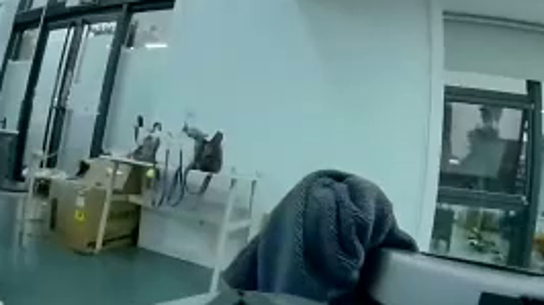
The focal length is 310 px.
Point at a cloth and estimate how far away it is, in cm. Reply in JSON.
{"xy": [330, 228], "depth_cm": 12.6}
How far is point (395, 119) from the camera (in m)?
2.168
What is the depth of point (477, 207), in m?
2.017
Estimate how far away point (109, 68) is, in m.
3.579
